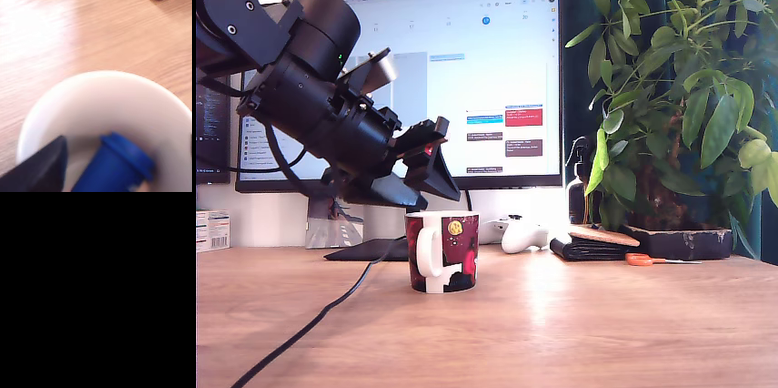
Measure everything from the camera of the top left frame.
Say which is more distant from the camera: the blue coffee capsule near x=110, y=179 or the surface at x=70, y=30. the surface at x=70, y=30
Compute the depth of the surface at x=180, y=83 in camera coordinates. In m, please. approximately 0.277 m
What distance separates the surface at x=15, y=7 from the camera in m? approximately 0.304 m
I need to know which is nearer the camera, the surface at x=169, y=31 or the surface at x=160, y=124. the surface at x=160, y=124
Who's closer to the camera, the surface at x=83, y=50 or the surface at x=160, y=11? the surface at x=83, y=50
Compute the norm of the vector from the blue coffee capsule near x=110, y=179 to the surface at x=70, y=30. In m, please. approximately 0.156 m
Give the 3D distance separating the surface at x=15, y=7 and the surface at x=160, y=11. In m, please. approximately 0.136 m
